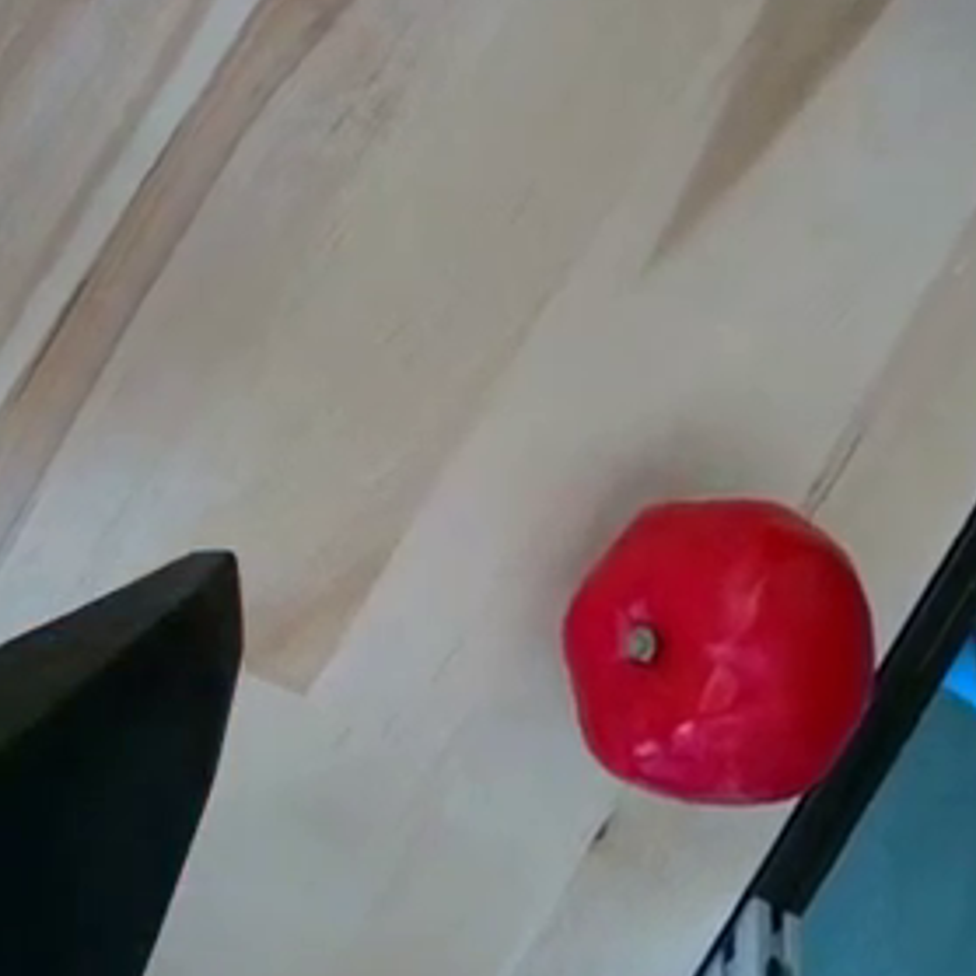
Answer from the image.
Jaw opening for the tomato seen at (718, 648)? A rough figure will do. 6 centimeters.
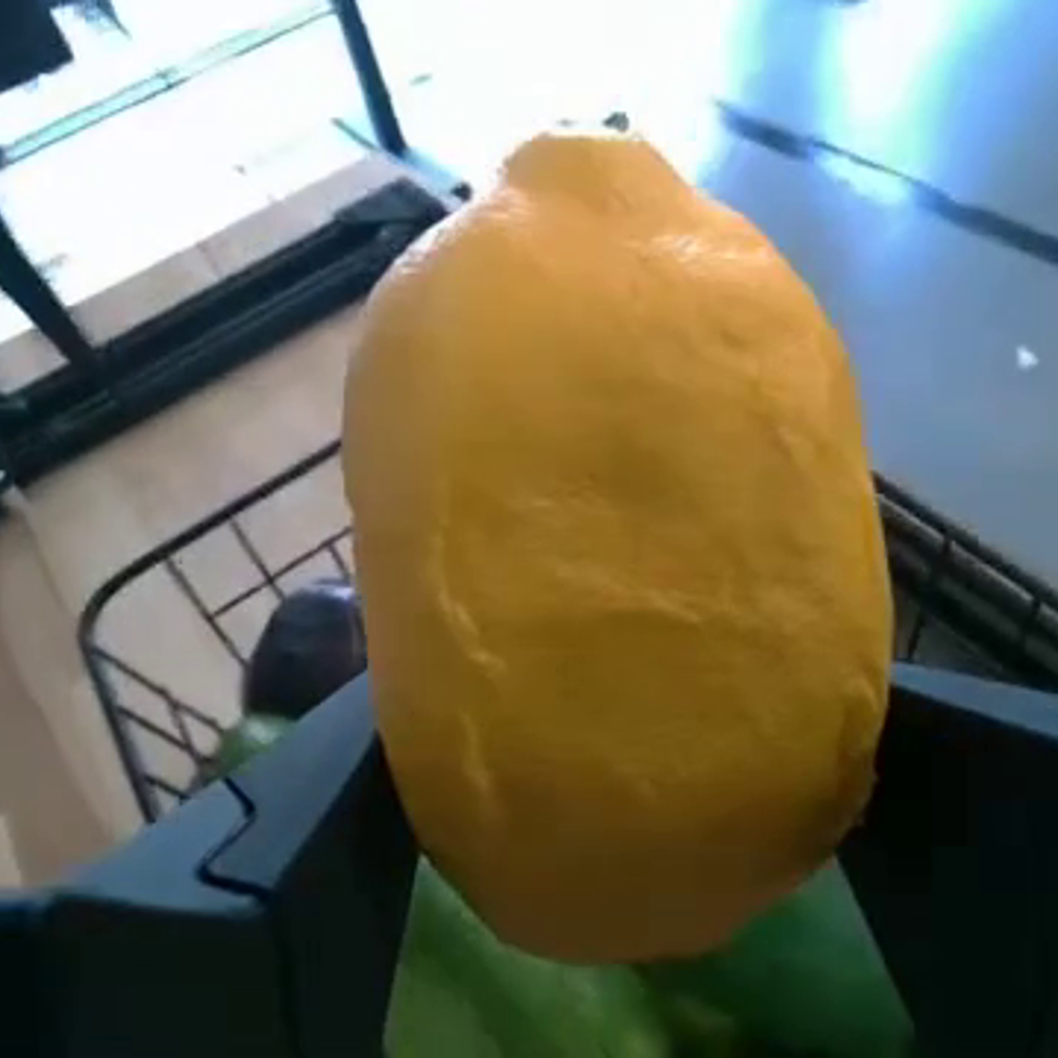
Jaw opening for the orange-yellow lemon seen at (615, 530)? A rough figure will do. 4 centimeters.
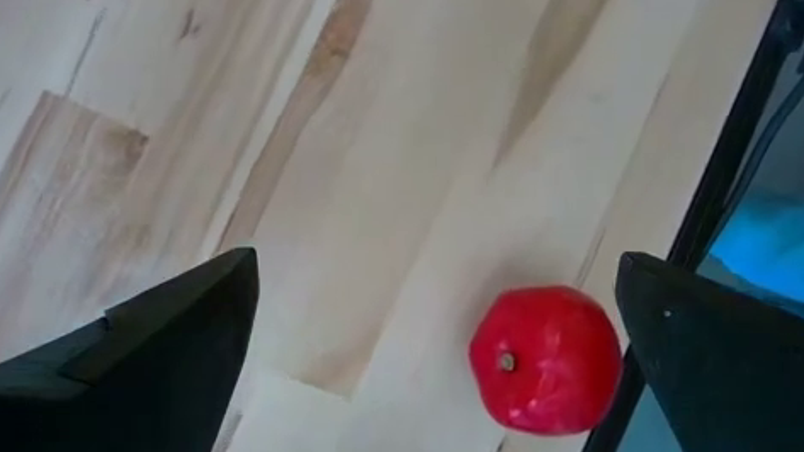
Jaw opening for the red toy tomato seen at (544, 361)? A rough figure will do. 7 centimeters.
